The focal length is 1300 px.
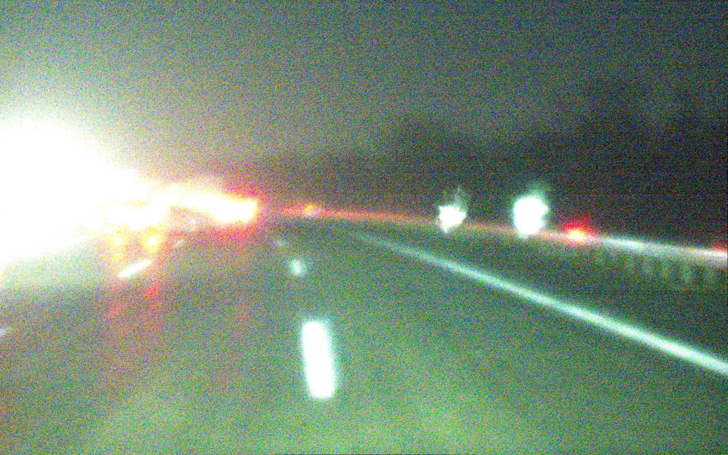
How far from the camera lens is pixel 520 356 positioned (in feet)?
41.6

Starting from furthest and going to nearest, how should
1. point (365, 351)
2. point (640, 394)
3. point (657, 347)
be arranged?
point (657, 347)
point (365, 351)
point (640, 394)

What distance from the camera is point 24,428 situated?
8856mm

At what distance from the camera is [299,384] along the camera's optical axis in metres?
11.0

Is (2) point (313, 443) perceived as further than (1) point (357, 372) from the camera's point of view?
No

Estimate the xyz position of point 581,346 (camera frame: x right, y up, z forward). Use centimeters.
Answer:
(242, -135, 1432)

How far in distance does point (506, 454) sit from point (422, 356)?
502 cm

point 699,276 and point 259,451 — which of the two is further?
point 699,276

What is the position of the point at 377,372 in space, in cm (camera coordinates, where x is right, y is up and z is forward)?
(14, -136, 1192)

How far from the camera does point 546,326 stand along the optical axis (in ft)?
54.0

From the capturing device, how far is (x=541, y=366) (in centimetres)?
1230

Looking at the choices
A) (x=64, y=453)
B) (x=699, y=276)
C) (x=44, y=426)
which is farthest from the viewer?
(x=699, y=276)

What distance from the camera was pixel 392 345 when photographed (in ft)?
45.6

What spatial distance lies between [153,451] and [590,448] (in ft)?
9.07

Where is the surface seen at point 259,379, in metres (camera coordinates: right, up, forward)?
(-0.89, -1.35, 11.27)

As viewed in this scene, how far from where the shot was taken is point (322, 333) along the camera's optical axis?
15502mm

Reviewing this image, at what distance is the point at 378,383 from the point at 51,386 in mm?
2778

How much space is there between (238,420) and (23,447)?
1.57 metres

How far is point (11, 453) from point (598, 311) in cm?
1157

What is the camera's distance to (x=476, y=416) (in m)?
9.35

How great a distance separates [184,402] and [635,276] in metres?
19.0

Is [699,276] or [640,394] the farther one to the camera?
[699,276]

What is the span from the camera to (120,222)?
54.4 m
